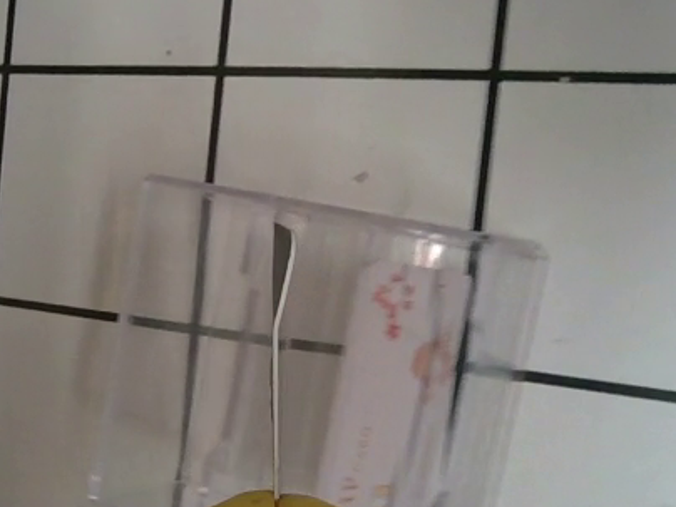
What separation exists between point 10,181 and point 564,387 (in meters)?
0.232

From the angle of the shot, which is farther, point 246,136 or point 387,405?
point 246,136

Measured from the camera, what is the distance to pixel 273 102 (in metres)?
0.249

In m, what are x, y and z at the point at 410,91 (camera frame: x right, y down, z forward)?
(0.025, -0.057, 0.239)

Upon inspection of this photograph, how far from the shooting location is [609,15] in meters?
0.227

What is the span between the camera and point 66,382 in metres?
0.263

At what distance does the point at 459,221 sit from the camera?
234mm

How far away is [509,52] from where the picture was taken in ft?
0.765

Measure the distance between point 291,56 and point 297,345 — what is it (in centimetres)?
10.7

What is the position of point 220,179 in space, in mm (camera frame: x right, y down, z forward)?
(-45, -28, 252)

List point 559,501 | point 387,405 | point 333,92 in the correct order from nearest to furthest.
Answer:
point 387,405
point 559,501
point 333,92

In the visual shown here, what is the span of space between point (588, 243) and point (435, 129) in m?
0.063

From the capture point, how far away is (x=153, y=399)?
0.255 meters

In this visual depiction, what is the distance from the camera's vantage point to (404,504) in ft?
0.735

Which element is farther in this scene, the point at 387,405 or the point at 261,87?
the point at 261,87

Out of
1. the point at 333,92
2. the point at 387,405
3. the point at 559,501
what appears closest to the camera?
the point at 387,405

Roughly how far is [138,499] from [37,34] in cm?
19.8

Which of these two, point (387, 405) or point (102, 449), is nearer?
point (387, 405)

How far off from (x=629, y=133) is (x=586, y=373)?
79 millimetres

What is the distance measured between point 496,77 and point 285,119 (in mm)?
75

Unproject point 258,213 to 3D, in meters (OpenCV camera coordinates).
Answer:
(-0.030, -0.015, 0.248)

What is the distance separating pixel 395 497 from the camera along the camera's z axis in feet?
0.707

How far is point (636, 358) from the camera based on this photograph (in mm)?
221
